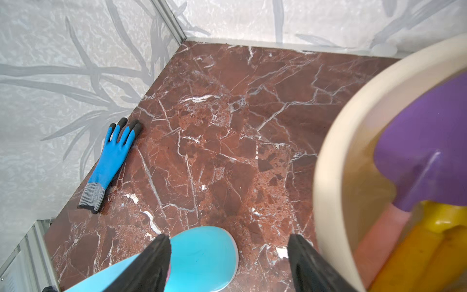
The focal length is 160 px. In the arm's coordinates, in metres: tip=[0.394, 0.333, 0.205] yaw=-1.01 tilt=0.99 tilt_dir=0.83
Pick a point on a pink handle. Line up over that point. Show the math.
Pink handle: pixel (377, 244)
Spot straight below the gripper: (274, 239)
Gap right in the image ≈ 0.109 m
Gap up in the image ≈ -0.002 m
Image right, in the arm's axes = (cos(yaw), sin(yaw)) = (cos(-1.01), sin(-1.01)) = (0.532, -0.847)
Image up, in the arm's axes = (-sin(yaw), cos(yaw)) = (0.847, 0.532)
Move = gap right * image right + gap up * image up = 0.109 * (0.532, -0.847) + (-0.002) * (0.847, 0.532) = (0.056, -0.093) m
New position = tip + move = (0.394, 0.333) + (0.056, -0.093) = (0.450, 0.240) m
Distance to move = sqrt(0.056^2 + (-0.093)^2) = 0.109 m
Lined up before moving (within 0.02 m)? 0.109 >= 0.02, so no
